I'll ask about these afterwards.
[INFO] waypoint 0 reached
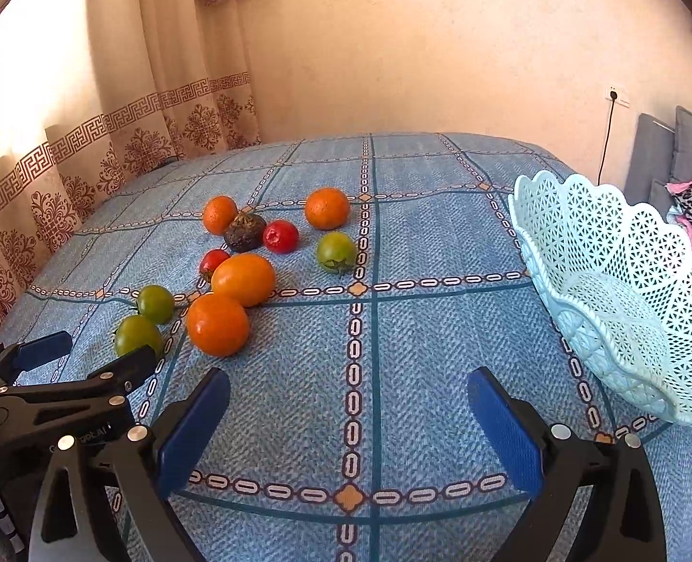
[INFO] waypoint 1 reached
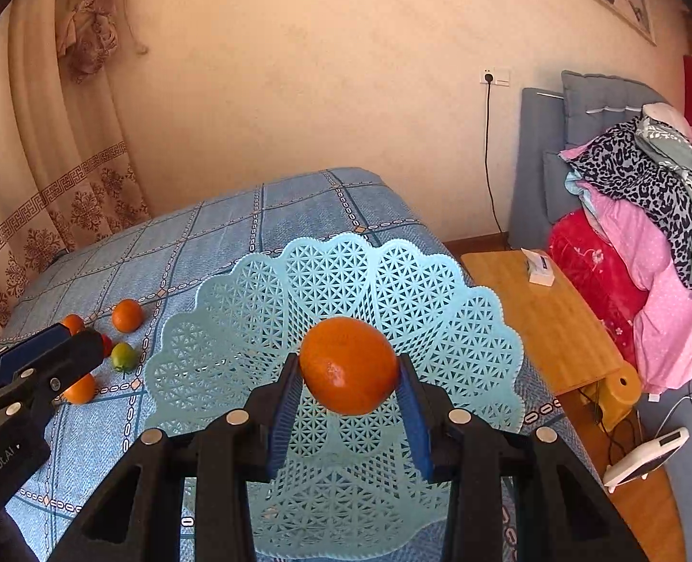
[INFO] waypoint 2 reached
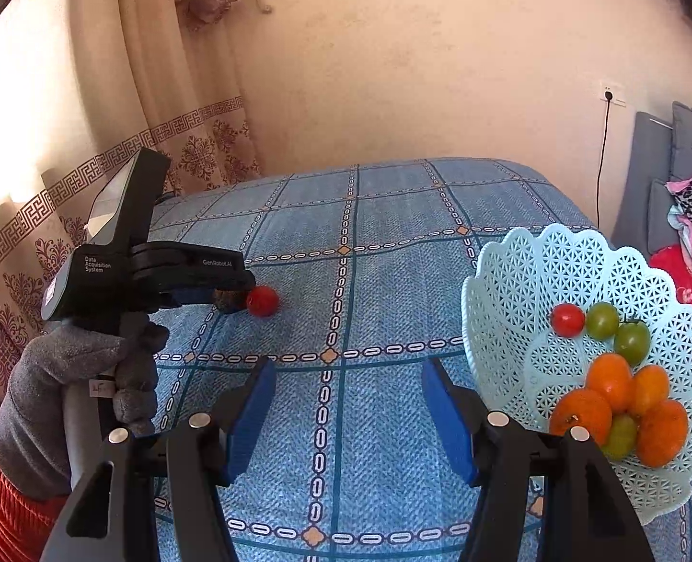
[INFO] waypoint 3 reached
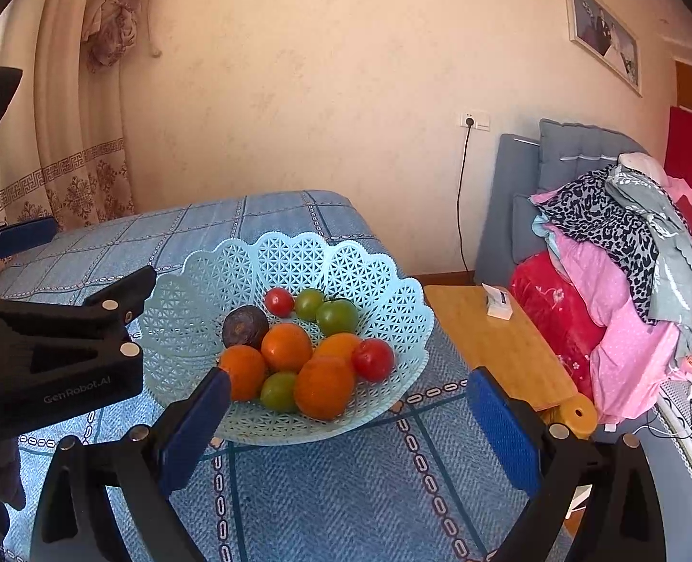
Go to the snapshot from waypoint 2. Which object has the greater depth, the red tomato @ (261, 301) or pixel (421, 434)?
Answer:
The red tomato @ (261, 301).
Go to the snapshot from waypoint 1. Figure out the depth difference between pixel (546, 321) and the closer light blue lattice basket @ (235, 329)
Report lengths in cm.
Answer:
~51.1 cm.
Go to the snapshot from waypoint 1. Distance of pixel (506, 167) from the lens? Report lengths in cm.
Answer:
~122.0 cm.
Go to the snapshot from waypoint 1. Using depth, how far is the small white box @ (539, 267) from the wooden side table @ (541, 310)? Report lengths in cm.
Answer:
~16.9 cm.
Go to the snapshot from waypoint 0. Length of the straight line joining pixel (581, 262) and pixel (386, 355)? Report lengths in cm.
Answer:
~17.1 cm.
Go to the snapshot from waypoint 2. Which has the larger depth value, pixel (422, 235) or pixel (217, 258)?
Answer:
Pixel (422, 235).
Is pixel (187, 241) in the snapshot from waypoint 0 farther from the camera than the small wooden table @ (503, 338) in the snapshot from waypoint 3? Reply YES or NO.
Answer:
NO.
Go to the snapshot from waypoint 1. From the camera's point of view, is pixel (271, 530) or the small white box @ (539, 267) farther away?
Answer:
The small white box @ (539, 267).
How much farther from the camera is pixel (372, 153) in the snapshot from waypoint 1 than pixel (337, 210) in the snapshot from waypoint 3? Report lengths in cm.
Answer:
62.6 cm.
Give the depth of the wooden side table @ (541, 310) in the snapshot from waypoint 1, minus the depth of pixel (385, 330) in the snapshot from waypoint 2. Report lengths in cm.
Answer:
53.4 cm.
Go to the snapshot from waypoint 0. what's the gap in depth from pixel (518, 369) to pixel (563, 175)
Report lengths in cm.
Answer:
~16.6 cm.
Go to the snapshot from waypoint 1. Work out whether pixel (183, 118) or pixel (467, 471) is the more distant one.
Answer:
Pixel (183, 118).
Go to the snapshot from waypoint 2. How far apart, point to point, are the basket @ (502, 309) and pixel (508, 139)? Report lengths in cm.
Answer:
~108.4 cm.
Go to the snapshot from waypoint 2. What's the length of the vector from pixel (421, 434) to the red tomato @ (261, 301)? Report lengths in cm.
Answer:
~16.4 cm.
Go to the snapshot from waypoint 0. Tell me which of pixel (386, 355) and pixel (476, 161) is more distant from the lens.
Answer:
Pixel (476, 161).
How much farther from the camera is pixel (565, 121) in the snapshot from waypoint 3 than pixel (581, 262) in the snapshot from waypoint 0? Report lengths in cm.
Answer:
99.2 cm.
